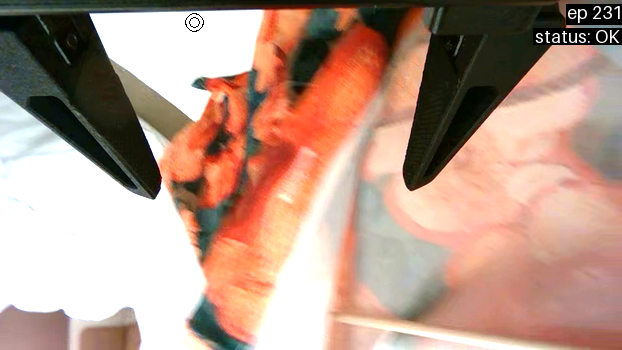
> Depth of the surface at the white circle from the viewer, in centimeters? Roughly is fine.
59 cm
